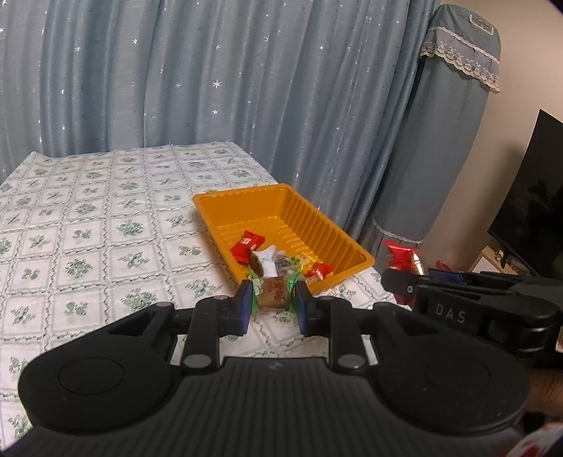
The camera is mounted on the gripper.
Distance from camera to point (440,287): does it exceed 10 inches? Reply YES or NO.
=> NO
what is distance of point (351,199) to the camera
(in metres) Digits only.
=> 1.495
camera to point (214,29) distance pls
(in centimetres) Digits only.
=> 69.4
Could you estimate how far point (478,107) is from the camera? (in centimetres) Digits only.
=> 91.4
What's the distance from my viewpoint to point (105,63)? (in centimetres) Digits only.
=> 61.6
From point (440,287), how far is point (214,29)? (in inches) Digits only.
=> 37.0
